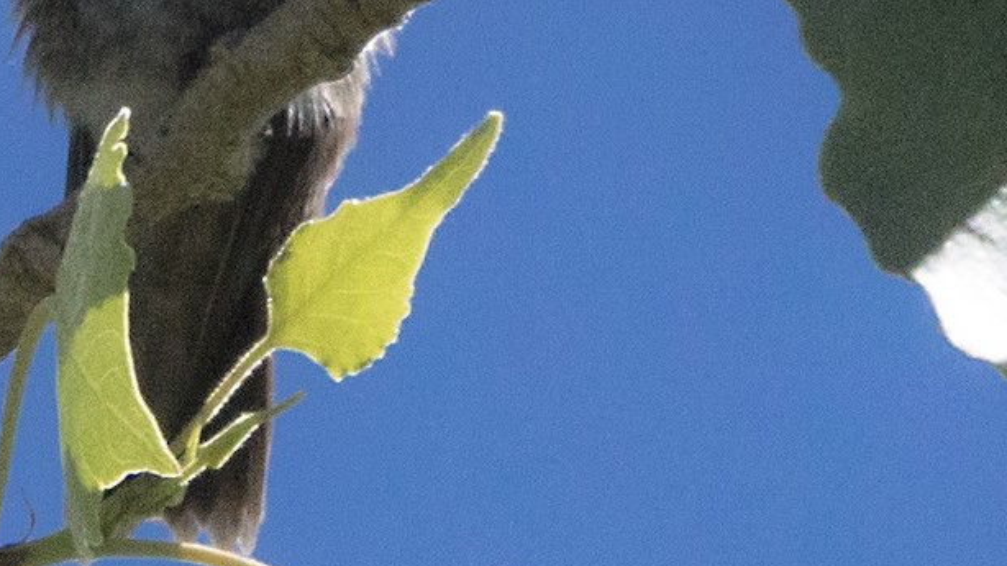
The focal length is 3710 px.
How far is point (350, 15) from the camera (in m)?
0.330
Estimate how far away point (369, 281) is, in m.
0.287
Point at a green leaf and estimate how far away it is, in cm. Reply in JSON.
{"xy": [100, 350], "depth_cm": 26.5}
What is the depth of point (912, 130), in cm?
22.8
